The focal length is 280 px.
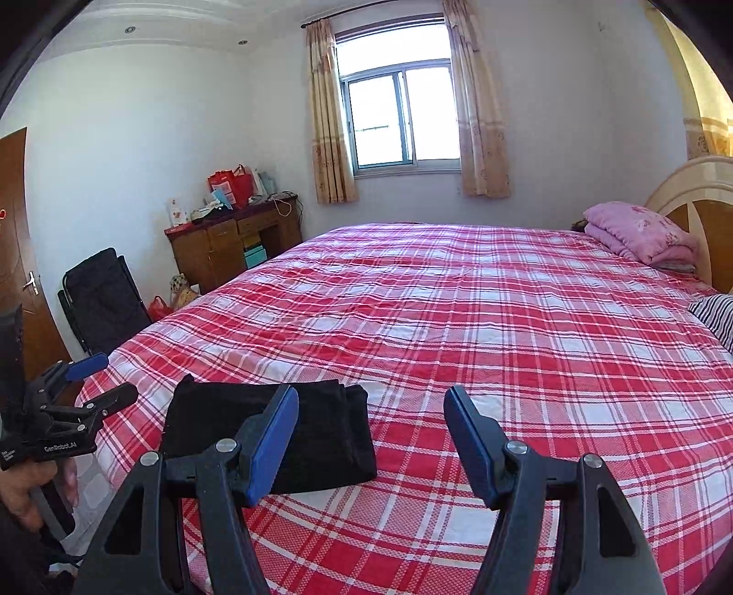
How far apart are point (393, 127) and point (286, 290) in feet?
6.837

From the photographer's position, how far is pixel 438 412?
33.7 centimetres

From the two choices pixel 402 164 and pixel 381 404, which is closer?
pixel 381 404

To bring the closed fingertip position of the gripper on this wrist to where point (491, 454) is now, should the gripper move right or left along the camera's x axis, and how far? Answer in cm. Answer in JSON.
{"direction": "right", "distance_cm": 3.7}

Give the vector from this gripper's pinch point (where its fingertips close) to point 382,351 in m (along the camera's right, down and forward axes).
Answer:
(0.021, 0.026, 0.348)

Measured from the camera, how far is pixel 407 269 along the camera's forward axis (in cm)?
81.7

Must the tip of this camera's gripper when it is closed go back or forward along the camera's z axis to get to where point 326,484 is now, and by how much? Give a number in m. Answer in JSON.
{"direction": "forward", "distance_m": 0.130}

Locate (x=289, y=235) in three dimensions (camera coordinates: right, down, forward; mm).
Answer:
(-760, -749, 2541)

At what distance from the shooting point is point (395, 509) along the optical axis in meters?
0.230

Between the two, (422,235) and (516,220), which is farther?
(516,220)

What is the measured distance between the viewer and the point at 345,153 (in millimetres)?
2160

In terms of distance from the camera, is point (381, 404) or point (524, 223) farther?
point (524, 223)

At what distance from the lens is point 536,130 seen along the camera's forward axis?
1.531 metres

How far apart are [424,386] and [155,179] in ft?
8.359

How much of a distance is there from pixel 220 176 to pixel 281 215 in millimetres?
712

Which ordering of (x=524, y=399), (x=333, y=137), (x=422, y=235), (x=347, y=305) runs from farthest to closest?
(x=333, y=137)
(x=422, y=235)
(x=347, y=305)
(x=524, y=399)

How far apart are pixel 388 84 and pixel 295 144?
1076 millimetres

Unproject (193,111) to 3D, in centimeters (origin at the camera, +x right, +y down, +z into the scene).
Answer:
(-167.5, -192.9, 173.8)

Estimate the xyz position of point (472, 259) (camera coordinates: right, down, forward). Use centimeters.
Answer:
(33.2, -17.7, 85.6)

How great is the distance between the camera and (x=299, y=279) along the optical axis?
0.813m

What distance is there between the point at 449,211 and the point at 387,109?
3.558 ft

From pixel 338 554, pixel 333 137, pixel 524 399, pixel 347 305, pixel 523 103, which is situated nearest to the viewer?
pixel 338 554

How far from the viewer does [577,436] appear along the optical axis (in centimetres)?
24.7

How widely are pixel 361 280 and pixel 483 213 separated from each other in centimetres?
173.3

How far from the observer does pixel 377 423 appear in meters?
0.338

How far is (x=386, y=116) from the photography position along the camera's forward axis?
2028 mm

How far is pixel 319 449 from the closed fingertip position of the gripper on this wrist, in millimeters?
201
